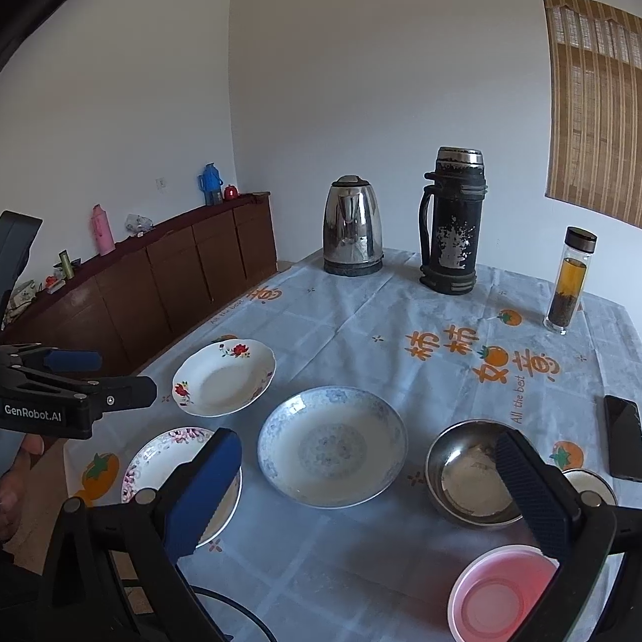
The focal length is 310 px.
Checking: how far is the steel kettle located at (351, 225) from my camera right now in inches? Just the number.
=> 28.0
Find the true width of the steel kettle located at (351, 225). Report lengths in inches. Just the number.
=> 5.8
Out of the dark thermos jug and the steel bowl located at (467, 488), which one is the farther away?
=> dark thermos jug
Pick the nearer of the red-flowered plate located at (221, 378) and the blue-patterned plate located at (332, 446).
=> blue-patterned plate
